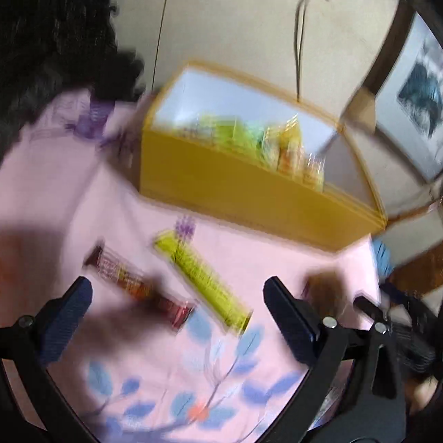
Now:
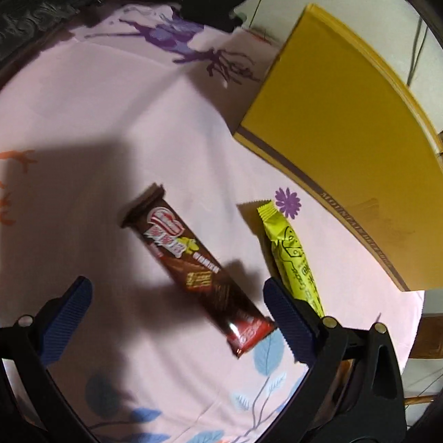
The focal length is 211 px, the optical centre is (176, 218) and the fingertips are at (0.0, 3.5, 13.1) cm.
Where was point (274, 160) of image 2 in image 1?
[168, 205]
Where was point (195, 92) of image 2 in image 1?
[111, 176]
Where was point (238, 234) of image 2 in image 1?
[150, 258]
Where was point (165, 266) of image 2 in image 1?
[117, 285]
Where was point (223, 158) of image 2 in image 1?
[133, 215]
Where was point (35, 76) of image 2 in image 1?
[6, 180]
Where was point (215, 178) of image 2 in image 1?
[131, 228]
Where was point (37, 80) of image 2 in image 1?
[8, 183]
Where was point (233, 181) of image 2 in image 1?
[142, 227]
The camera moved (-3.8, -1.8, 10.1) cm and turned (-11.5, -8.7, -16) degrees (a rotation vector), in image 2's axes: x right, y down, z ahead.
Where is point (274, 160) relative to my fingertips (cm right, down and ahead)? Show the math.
In image 1: (168, 205)
Lens distortion: too large to triangulate
Depth by eye ≈ 15.0 cm
Right of the camera ≈ 7.8 cm
Down from the camera ≈ -4.6 cm
From the fingertips = (right, down, depth) - fingertips = (7.8, -4.6, 15.0) - (0.0, 3.5, 13.1) = (7.8, -8.1, 1.9) cm
Would the fingertips close on that exact spot? no
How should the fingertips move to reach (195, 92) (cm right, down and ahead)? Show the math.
In image 1: (111, 176)
Lens distortion: too large to triangulate
Depth by eye ≈ 16.7 cm
Right of the camera ≈ 1.7 cm
Down from the camera ≈ -11.4 cm
From the fingertips = (right, down, depth) - fingertips = (1.7, -11.4, 16.7) - (0.0, 3.5, 13.1) = (1.7, -14.9, 3.6) cm
Would the fingertips close on that exact spot? no
